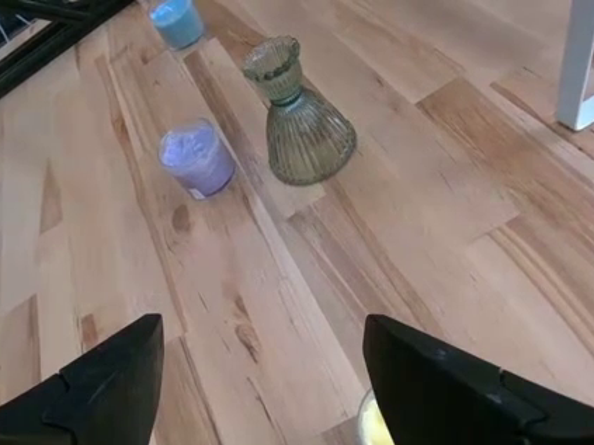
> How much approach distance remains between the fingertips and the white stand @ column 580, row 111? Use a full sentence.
In the pointing direction, the distance still to close between the jaws and the white stand @ column 580, row 111 is 175 mm.
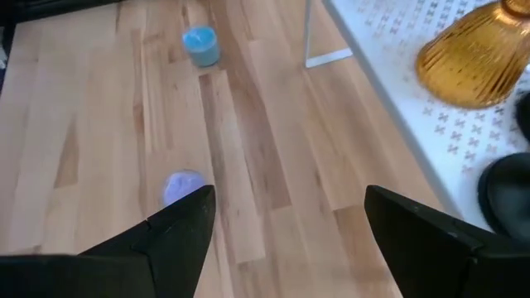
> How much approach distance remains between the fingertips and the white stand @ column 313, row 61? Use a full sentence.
In the pointing direction, the distance still to close between the jaws and the white stand @ column 313, row 61 is 343 mm.
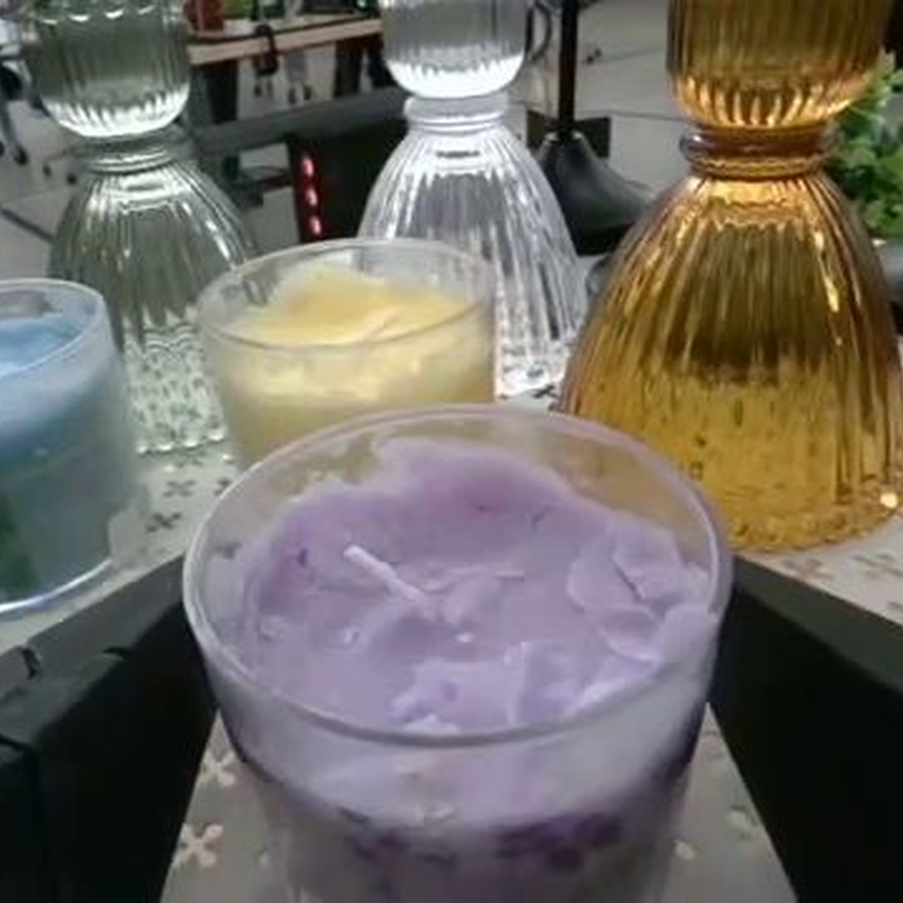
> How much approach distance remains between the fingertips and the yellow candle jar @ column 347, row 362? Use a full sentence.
In the pointing direction, the distance still to close between the jaws and the yellow candle jar @ column 347, row 362 is 34 mm.
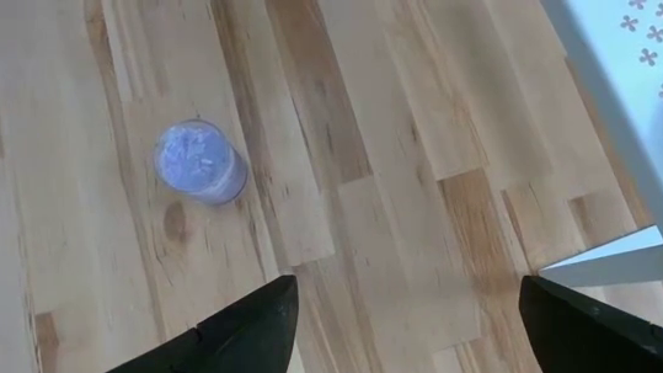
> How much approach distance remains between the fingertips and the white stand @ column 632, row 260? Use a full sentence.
In the pointing direction, the distance still to close between the jaws and the white stand @ column 632, row 260 is 69 mm.
